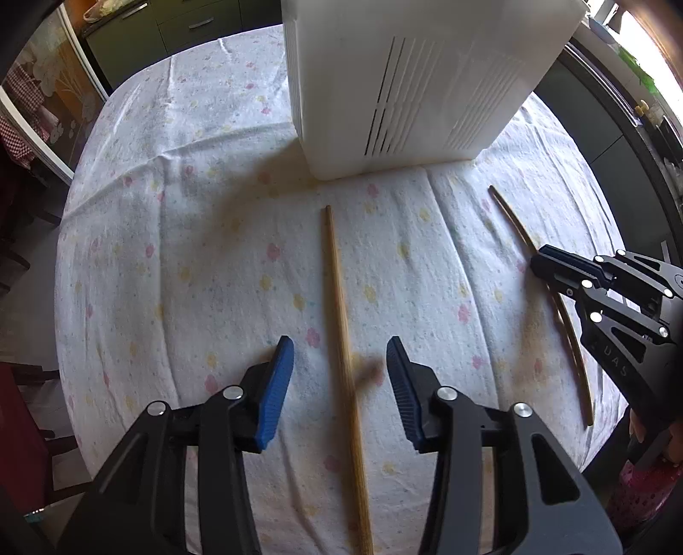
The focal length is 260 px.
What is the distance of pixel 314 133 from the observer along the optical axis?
11.1cm

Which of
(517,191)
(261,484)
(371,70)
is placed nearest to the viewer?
(371,70)

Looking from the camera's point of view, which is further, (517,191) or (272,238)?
(517,191)

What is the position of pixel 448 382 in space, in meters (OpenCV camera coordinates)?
(0.060, 0.056, 0.128)

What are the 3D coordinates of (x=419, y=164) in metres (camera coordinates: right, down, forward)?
(0.054, -0.077, 0.158)

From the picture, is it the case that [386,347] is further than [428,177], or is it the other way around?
[428,177]

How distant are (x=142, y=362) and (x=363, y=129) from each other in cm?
17.6

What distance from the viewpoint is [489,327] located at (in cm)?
13.7

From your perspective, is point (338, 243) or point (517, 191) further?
point (517, 191)

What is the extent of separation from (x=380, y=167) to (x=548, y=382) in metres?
0.188

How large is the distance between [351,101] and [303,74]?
2.5cm

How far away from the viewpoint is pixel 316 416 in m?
0.119

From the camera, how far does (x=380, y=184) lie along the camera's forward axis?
6.01 inches

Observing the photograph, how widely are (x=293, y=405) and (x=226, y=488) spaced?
3.20 inches

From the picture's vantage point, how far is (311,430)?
0.117 metres

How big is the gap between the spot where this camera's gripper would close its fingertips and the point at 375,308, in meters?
0.028

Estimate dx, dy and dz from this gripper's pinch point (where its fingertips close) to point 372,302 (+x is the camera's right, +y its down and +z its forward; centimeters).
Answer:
(1.7, -2.3, 0.6)

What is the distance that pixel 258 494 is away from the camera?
0.341ft

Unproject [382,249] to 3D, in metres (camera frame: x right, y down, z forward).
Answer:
(0.024, -0.017, 0.143)

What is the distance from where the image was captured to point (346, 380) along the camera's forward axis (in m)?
0.125

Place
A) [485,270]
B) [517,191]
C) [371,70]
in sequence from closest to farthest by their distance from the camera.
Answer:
[371,70] < [485,270] < [517,191]

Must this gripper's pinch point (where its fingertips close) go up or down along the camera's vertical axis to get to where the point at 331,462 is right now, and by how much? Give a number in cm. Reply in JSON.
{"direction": "down", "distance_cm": 6.0}

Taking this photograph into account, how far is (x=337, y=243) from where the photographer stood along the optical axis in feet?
0.467

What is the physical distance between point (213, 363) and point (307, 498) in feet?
0.299

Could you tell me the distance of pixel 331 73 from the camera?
0.076 meters

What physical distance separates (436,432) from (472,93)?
14.7 centimetres

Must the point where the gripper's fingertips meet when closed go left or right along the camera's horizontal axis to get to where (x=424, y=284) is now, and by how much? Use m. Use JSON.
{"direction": "right", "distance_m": 0.048}
